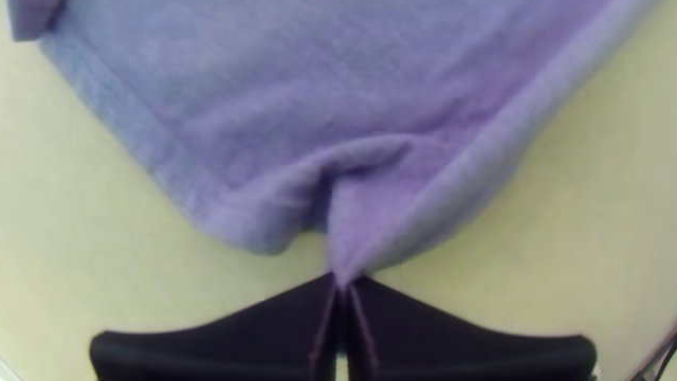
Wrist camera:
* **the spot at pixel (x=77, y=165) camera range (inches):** 5.4
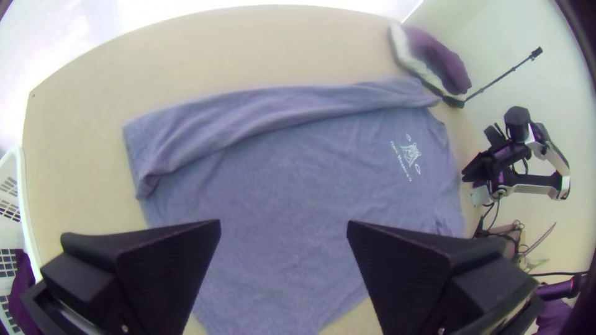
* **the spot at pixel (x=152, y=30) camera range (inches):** 11.2
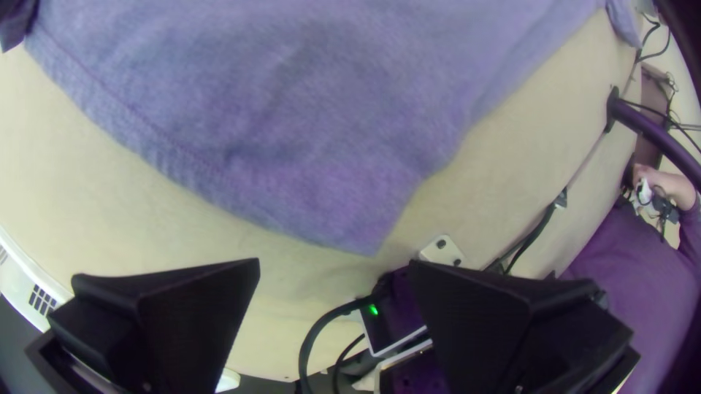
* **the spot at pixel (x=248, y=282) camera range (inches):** 3.9
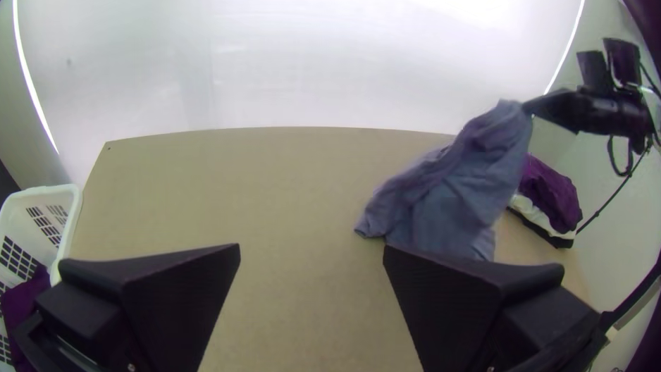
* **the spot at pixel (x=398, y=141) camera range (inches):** 20.6
